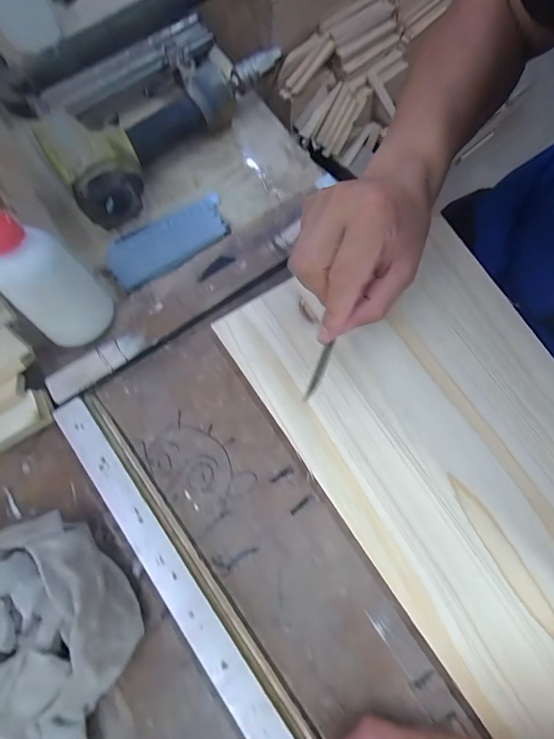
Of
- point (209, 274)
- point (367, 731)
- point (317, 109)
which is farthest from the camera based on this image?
point (317, 109)

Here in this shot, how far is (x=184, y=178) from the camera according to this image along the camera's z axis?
39.0cm

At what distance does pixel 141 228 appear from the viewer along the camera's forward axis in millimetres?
378

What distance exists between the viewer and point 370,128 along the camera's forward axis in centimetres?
109.2

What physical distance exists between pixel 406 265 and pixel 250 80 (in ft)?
0.955

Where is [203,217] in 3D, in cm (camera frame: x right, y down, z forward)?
(-7.4, -15.2, 36.9)

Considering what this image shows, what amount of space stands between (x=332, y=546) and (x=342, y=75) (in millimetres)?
1242

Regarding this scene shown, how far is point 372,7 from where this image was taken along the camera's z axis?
3.283 ft

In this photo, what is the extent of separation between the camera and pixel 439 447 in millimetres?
302

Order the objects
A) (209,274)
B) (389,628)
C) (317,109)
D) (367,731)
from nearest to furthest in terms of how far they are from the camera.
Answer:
(367,731)
(389,628)
(209,274)
(317,109)

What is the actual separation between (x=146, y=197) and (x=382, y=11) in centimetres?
110.5

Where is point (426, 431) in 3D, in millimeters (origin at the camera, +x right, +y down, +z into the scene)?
(125, 52, 307)

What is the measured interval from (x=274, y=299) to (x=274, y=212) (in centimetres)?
9.4

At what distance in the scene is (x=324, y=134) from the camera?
42.12 inches

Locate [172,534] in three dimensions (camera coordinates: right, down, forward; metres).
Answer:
(-0.081, 0.127, 0.284)

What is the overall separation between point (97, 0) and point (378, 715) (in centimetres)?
77.3

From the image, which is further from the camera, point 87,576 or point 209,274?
point 209,274

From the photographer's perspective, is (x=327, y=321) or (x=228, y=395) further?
(x=228, y=395)

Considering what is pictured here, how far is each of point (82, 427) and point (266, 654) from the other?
226mm

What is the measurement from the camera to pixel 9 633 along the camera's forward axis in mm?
239

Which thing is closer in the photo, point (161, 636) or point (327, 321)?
point (327, 321)

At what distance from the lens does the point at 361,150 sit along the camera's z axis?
110.0 cm

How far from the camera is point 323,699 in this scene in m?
0.265
